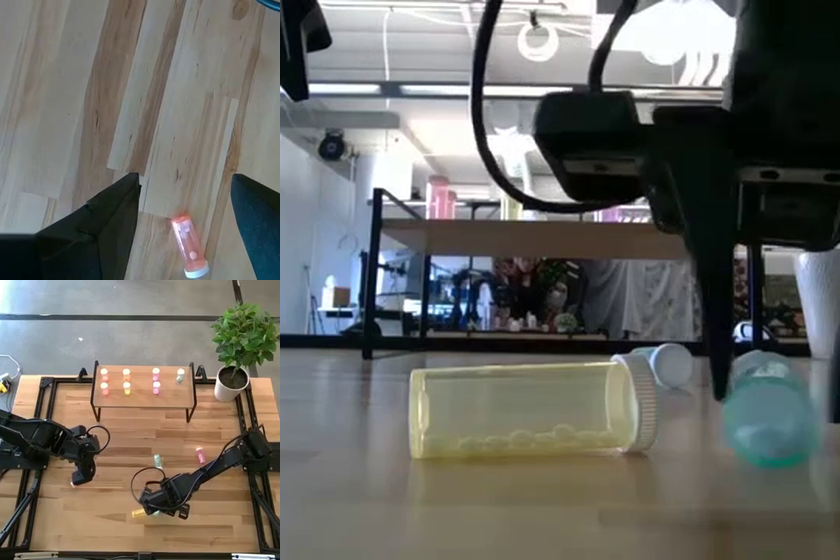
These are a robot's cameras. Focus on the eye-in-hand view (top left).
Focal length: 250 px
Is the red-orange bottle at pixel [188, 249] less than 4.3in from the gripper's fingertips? no
